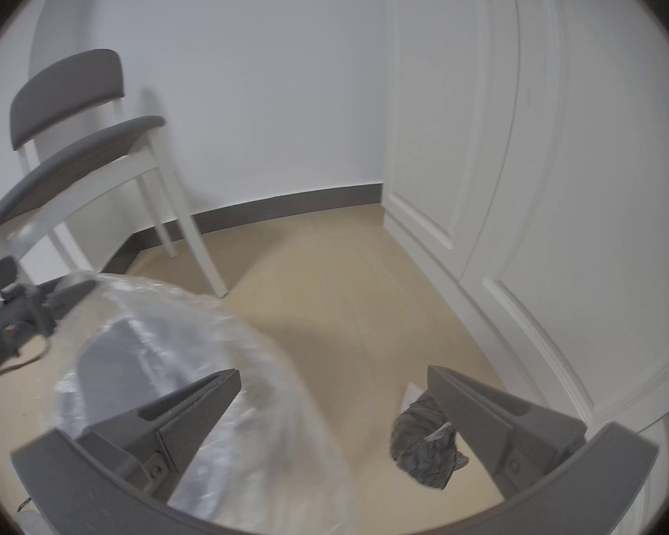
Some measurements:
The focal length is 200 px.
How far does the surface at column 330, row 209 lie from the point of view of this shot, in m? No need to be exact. In camera coordinates, the surface at column 330, row 209 has a depth of 0.86 meters.
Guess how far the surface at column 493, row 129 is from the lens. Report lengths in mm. In this image, the depth of the surface at column 493, row 129 is roughly 222 millimeters.
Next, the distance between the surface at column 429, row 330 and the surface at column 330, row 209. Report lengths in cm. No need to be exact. The surface at column 429, row 330 and the surface at column 330, row 209 are 64 centimeters apart.
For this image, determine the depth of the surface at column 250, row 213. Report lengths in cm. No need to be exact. The z-distance from the camera to the surface at column 250, row 213 is 78 centimeters.
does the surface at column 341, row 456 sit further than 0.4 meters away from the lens No
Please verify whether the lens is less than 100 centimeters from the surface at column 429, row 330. Yes
